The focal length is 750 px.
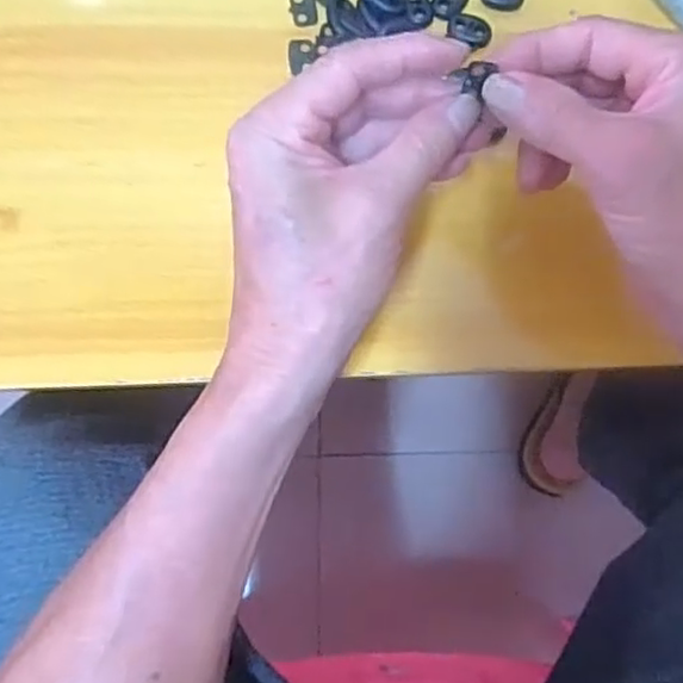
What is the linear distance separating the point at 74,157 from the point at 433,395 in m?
0.55

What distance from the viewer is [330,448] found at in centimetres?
83.6

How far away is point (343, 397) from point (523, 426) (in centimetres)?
20.1

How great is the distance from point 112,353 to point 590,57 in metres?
0.23

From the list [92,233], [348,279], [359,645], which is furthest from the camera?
[359,645]

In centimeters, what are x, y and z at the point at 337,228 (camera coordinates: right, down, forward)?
(-0.1, -3.9, 26.3)

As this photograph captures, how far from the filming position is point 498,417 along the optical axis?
823mm

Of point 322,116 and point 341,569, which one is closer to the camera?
point 322,116

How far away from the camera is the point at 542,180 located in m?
0.30

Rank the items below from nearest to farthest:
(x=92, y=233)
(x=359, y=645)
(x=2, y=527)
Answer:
(x=2, y=527) < (x=92, y=233) < (x=359, y=645)

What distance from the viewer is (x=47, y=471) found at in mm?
333

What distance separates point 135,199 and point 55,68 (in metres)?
0.08

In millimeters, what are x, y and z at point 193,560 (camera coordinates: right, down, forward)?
(-52, 79, 278)

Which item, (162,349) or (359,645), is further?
(359,645)

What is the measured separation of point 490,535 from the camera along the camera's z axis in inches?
32.47

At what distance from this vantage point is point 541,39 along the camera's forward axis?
0.903ft

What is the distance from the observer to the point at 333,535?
0.83 metres

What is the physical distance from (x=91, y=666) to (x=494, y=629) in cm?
62.5

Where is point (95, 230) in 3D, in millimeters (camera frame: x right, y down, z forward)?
(-110, -50, 353)

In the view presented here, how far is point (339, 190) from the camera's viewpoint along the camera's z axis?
264mm

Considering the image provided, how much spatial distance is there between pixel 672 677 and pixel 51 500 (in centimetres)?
31.5

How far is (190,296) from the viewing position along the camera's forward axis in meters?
0.35
